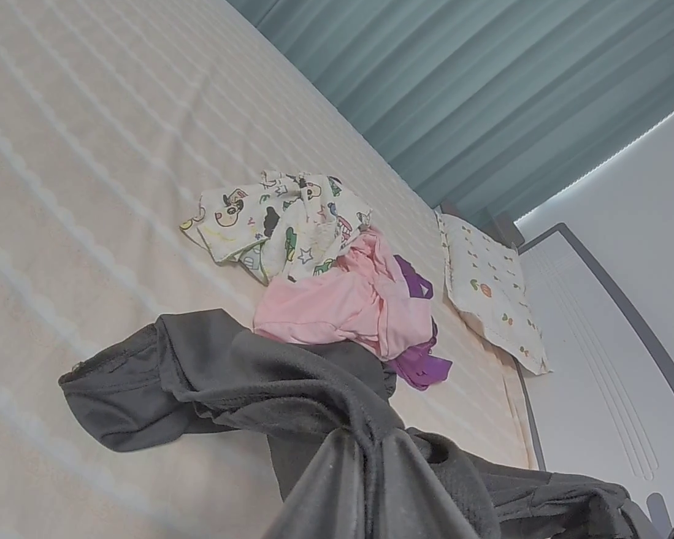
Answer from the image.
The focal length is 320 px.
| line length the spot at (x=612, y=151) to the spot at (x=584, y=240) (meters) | 0.698 |
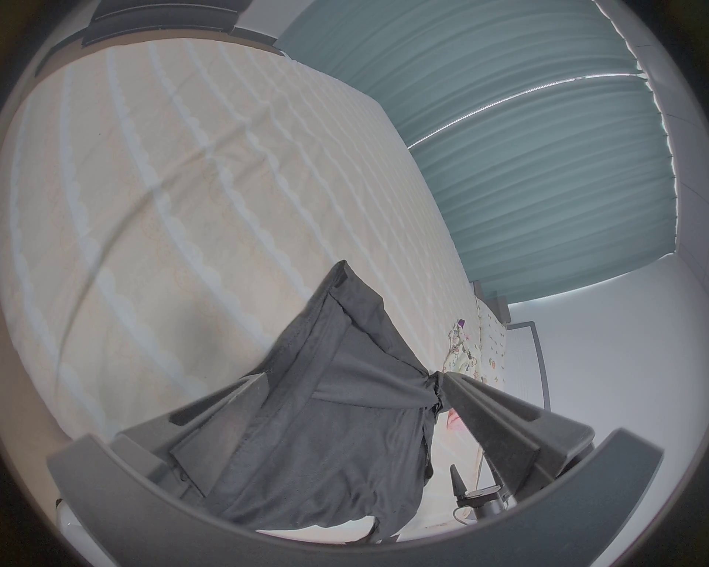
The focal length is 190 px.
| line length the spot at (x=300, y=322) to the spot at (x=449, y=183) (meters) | 1.560 |
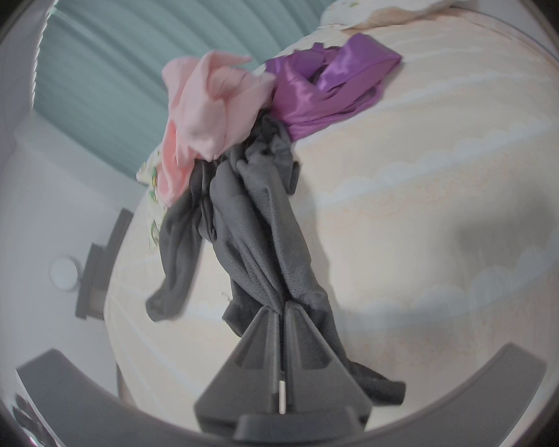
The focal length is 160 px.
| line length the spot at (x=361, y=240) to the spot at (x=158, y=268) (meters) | 0.309 |
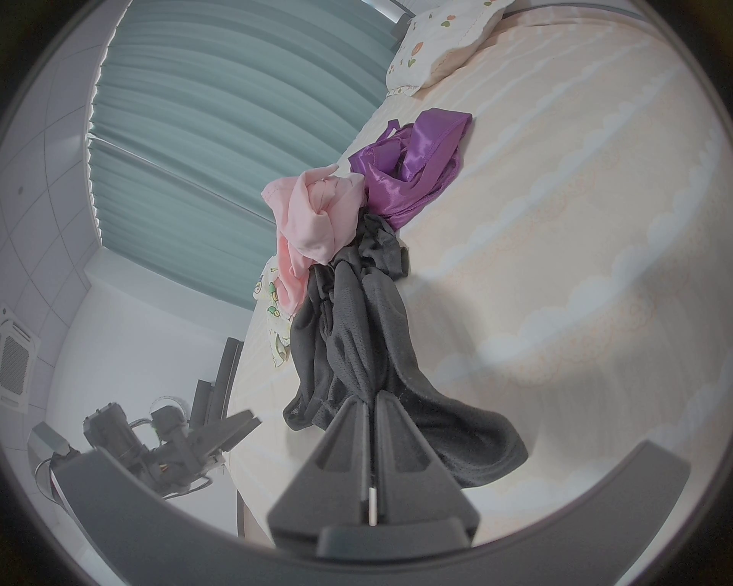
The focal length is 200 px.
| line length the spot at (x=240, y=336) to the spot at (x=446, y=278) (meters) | 2.943 |
